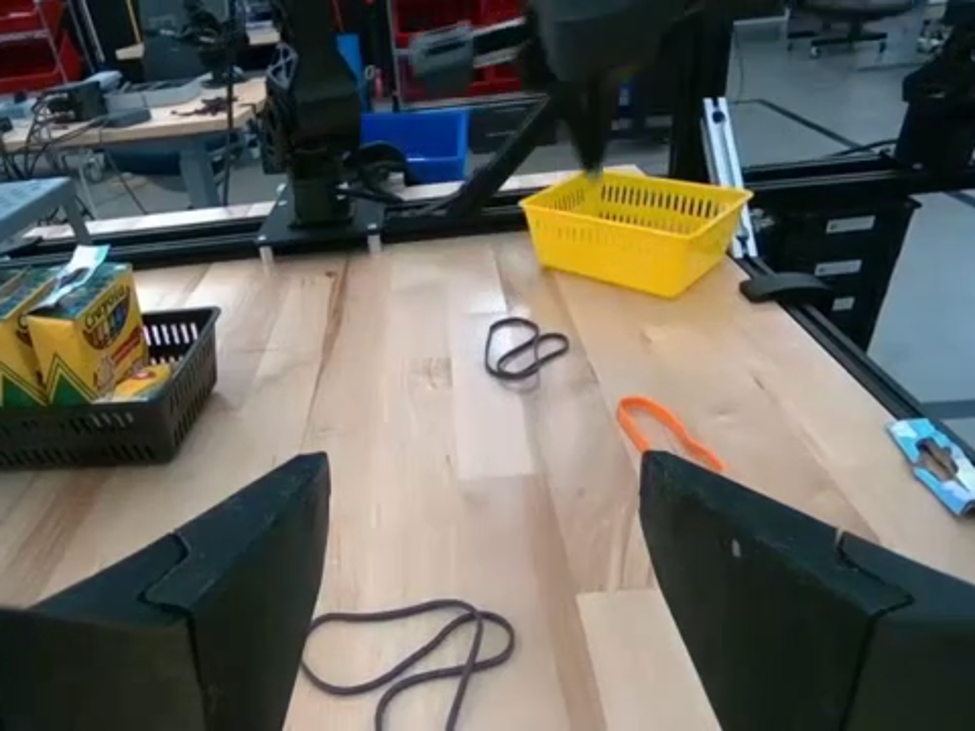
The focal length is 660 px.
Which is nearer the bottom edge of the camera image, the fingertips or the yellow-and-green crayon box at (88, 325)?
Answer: the fingertips
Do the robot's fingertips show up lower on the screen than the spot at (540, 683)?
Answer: no
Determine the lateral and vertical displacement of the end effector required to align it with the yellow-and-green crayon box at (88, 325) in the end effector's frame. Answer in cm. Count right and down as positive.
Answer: [-20, 4]
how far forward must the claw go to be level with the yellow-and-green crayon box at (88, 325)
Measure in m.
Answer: 0.25
